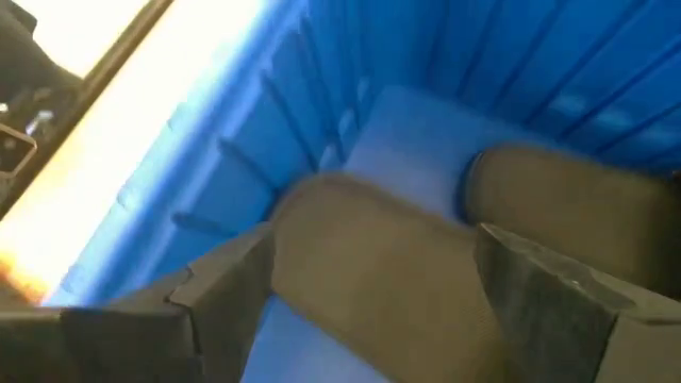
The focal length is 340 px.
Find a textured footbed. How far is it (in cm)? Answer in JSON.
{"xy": [377, 275], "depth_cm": 24.5}
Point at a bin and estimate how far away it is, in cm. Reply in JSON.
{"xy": [372, 89], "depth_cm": 31.3}
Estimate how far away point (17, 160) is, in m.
0.335
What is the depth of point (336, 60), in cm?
21.9
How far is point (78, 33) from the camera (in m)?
0.381
